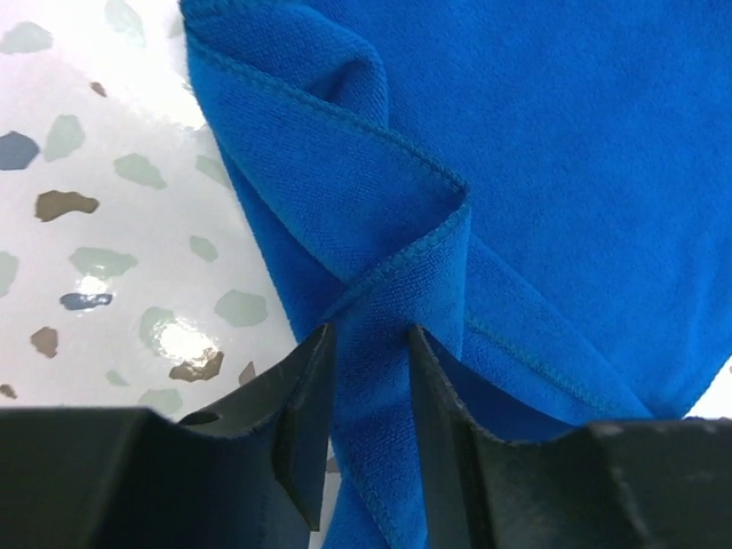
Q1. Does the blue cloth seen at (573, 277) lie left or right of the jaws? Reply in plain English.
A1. For the blue cloth seen at (573, 277), it's right.

